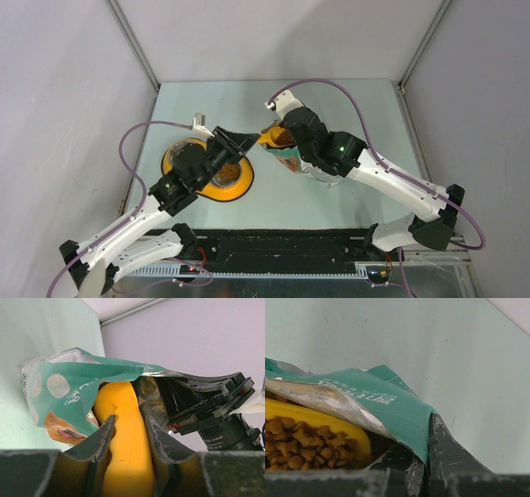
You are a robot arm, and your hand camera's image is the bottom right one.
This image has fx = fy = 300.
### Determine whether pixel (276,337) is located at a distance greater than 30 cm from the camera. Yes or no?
Yes

